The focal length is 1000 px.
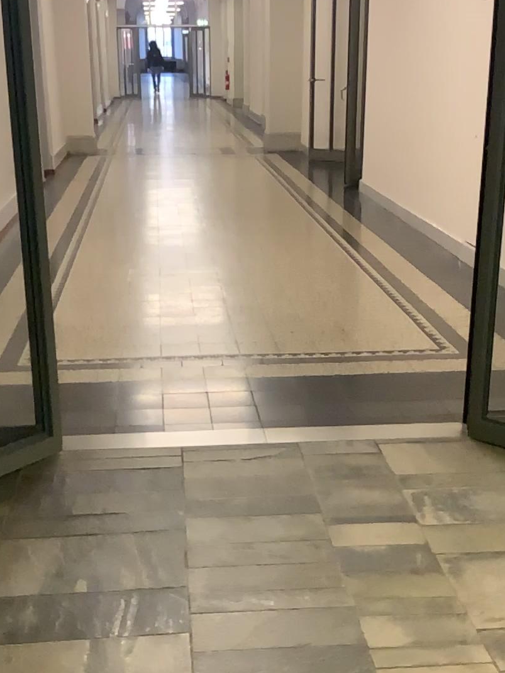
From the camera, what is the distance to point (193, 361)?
4834 millimetres

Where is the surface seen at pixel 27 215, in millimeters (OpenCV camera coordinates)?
(-797, -428, 3582)

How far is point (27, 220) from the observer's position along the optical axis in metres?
3.58

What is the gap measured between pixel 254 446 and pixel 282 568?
94 cm

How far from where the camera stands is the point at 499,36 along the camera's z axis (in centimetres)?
356

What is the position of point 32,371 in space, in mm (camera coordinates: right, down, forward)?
(-799, 126, 3636)

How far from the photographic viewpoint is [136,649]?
2.55m

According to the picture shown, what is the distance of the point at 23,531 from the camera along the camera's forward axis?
3.16 meters

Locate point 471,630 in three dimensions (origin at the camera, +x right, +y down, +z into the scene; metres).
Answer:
(0.58, 0.78, 2.63)

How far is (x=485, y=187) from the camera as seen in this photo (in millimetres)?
3749

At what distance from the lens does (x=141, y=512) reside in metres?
3.29

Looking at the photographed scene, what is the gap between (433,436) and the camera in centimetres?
393

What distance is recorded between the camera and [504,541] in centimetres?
312
